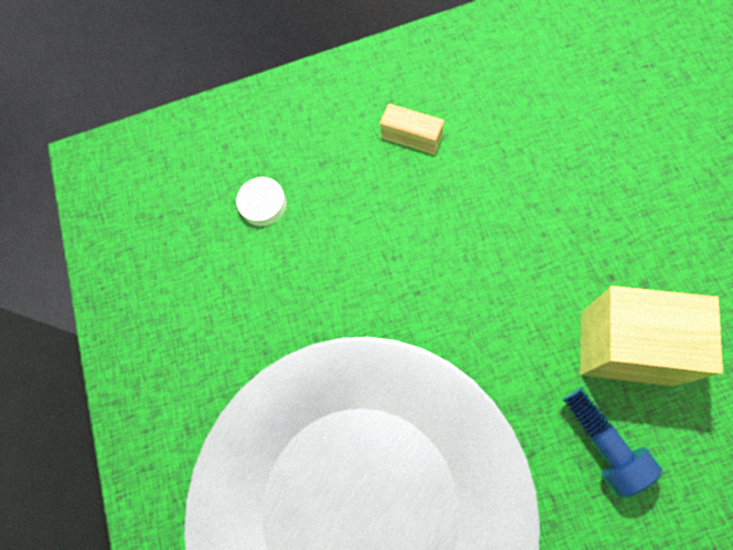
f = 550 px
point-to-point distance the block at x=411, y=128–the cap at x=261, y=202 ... 0.151 m
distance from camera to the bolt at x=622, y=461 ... 0.391 m
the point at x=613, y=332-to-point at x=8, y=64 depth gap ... 1.012 m
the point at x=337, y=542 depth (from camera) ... 0.412 m
